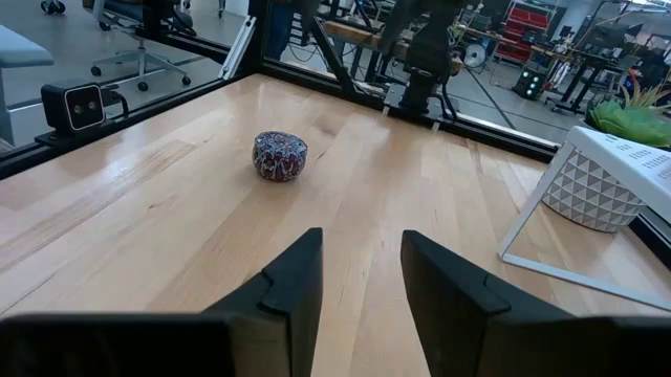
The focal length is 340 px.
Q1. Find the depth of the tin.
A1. 370 millimetres

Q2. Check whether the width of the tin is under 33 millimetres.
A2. no

